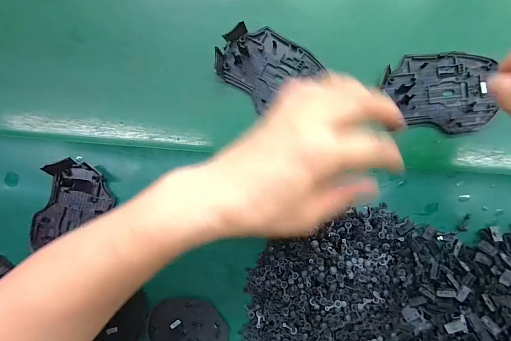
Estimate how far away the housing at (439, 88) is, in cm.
26.2
